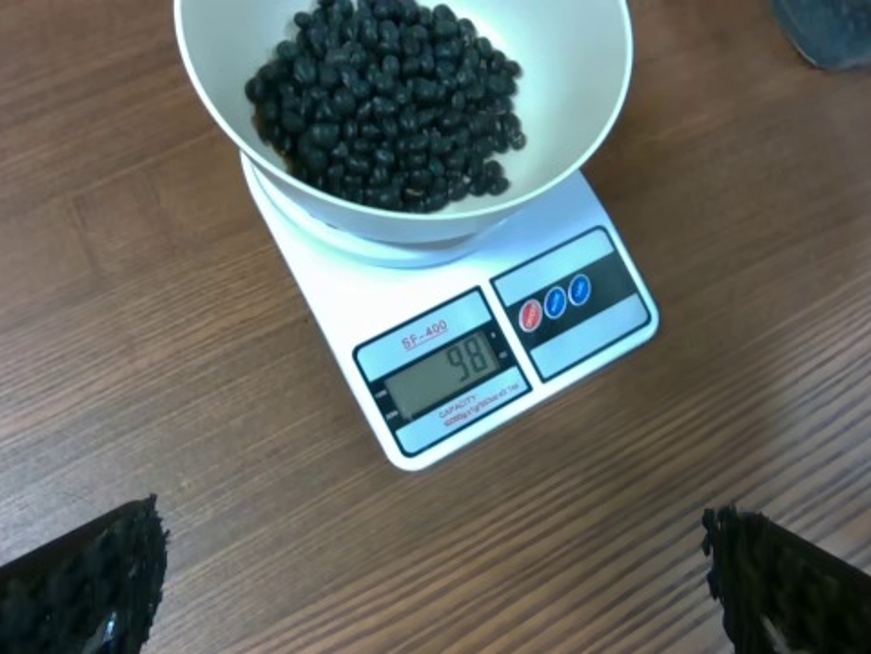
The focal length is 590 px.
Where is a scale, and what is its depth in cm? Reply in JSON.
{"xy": [472, 320], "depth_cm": 27.7}
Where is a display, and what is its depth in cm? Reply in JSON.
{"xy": [463, 362], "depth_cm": 27.3}
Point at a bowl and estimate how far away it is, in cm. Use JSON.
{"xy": [565, 37], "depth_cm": 26.3}
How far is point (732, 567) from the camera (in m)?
0.094
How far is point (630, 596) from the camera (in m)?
0.278
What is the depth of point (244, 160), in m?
0.276
